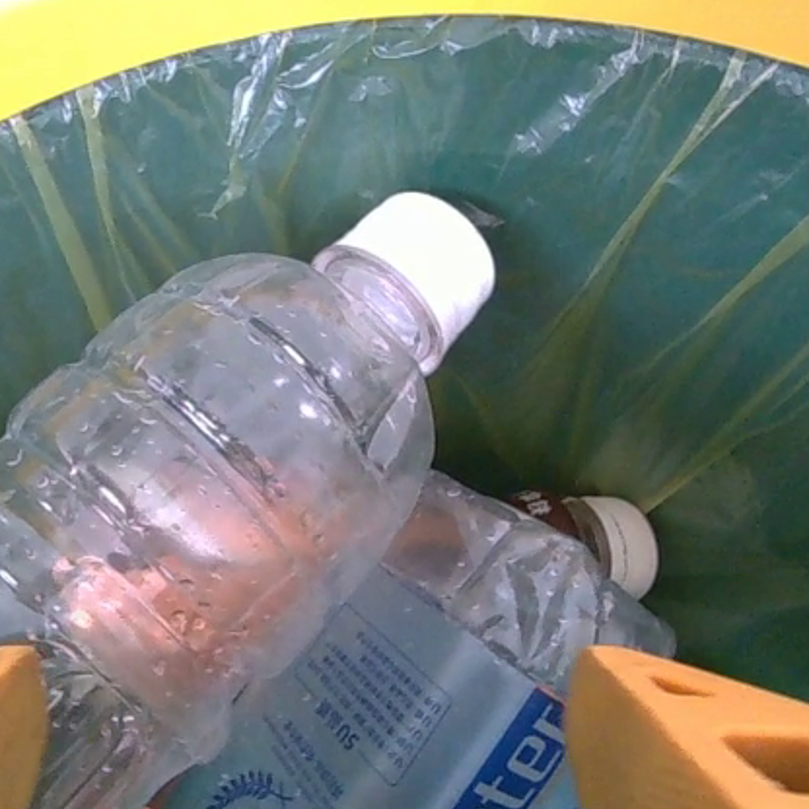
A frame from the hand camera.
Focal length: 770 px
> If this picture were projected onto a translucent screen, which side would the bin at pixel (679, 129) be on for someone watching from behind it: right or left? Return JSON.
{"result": "left"}
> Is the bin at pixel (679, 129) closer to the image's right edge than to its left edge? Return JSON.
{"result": "yes"}
